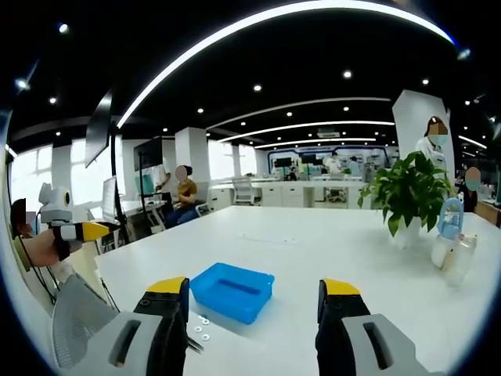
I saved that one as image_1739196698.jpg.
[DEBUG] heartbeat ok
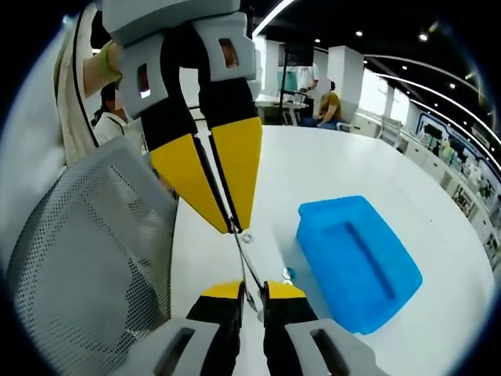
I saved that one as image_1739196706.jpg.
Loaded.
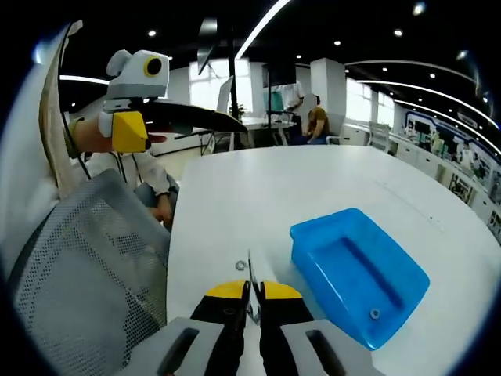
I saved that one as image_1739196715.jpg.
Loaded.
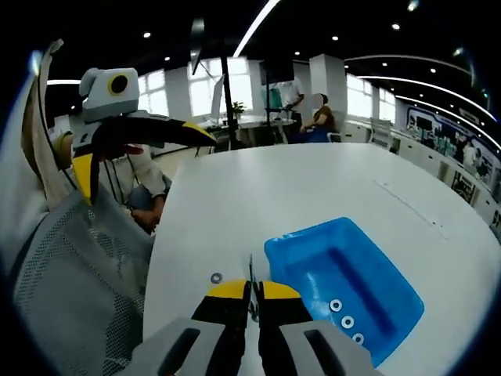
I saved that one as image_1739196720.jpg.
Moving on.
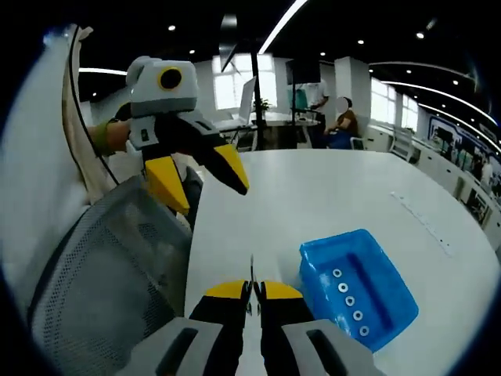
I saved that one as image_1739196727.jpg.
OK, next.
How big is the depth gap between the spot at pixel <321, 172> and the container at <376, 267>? Approx. 0.34 m.
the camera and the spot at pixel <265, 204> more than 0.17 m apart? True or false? True.
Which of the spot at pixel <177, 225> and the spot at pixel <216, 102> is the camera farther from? The spot at pixel <216, 102>.
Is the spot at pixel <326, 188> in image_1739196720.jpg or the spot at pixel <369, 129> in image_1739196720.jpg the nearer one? The spot at pixel <326, 188> in image_1739196720.jpg.
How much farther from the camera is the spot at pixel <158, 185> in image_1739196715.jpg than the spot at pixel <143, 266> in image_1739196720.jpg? 0.54 m.
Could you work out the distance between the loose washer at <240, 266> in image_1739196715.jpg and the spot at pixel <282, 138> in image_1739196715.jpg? Approx. 2.16 m.
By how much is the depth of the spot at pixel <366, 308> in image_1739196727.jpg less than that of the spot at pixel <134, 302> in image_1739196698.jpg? 0.13 m.
